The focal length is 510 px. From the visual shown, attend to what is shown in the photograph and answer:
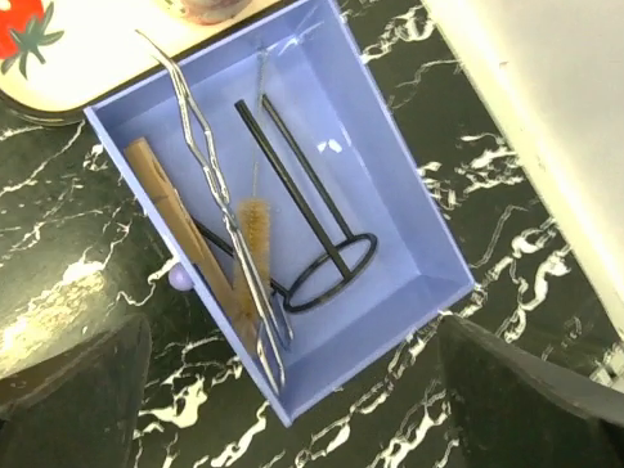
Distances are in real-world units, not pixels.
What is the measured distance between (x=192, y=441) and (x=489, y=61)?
402mm

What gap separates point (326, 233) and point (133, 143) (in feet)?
0.511

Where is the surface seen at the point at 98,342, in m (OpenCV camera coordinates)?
(-0.049, 0.025, 0.114)

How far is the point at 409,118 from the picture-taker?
0.425 m

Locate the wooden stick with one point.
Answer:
(180, 235)

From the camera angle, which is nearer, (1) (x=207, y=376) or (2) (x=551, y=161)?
(1) (x=207, y=376)

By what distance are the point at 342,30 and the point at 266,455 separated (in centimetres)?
31.6

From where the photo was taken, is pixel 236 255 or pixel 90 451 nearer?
pixel 90 451

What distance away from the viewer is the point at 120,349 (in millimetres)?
121

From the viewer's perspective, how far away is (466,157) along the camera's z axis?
17.49 inches

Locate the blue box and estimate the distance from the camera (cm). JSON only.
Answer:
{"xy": [384, 235], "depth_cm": 41.3}

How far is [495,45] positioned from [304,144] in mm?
196

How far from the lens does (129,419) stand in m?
0.126

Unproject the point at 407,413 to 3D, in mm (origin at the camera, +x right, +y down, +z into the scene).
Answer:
(82, 155, 430)

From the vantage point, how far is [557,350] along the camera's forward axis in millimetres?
484

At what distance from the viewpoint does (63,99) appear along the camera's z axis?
1.073 ft

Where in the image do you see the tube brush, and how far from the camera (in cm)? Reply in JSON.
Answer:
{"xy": [256, 221], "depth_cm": 36.1}

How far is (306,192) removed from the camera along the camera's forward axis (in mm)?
391

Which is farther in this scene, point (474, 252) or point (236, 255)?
point (474, 252)

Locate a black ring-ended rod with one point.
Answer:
[287,183]

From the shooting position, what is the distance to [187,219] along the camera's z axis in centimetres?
34.5
